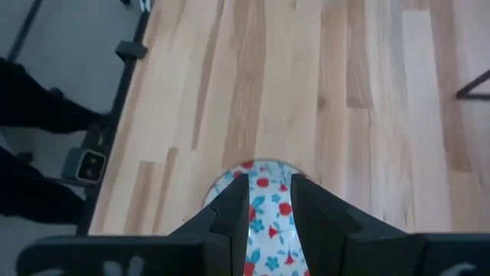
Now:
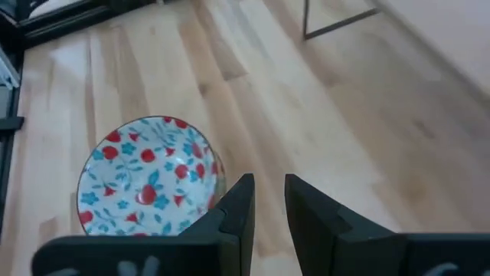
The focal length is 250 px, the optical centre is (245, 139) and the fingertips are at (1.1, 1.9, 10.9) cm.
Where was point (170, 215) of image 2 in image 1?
[261, 242]
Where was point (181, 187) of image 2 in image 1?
[279, 222]
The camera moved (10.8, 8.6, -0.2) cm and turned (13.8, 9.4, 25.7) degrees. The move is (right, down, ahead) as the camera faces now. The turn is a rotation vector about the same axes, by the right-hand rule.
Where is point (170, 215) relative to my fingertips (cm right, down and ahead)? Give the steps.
In image 1: (261, 242)
Lens distortion: small
Corrected for the turn = (261, 242) rotated by (-13.8, -9.4, -25.7) degrees = (283, 307)
Parallax in x = 283 - 170 = 113 px
Pixels from centre = 283 - 245 = 38 px
Depth = (focal length · move right - pixels from centre · move ahead) / parallax = (250 · 10.8 - 38 · (-0.2)) / 113 = (2700 - (-7.6)) / 113 = 2707.6 / 113 = 24.0 cm
Right of the camera = (x - centre x) · depth / focal length = (170 - 245) · 24.0 / 250 = -7.2 cm
Down from the camera = (y - centre y) · depth / focal length = (215 - 139) · 24.0 / 250 = 7.3 cm
Offset = (right, down, depth) - fingertips = (-7.2, 7.3, 24.0) - (1.1, 1.9, 10.9) = (-8.3, 5.4, 13.1) cm
Between the fingers? no
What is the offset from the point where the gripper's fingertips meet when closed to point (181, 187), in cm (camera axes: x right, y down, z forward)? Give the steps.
In image 1: (279, 222)
Lens distortion: small
Corrected for the turn = (279, 222) rotated by (-13.8, -9.4, -25.7) degrees = (290, 274)
Parallax in x = 290 - 181 = 109 px
Pixels from centre = 290 - 245 = 45 px
Depth = (focal length · move right - pixels from centre · move ahead) / parallax = (250 · 10.8 - 45 · (-0.2)) / 109 = (2700 - (-9)) / 109 = 2709 / 109 = 24.9 cm
Right of the camera = (x - centre x) · depth / focal length = (181 - 245) · 24.9 / 250 = -6.4 cm
Down from the camera = (y - centre y) · depth / focal length = (187 - 139) · 24.9 / 250 = 4.8 cm
Offset = (right, down, depth) - fingertips = (-6.4, 4.8, 24.9) - (1.1, 1.9, 10.9) = (-7.5, 2.9, 14.0) cm
Between the fingers? no
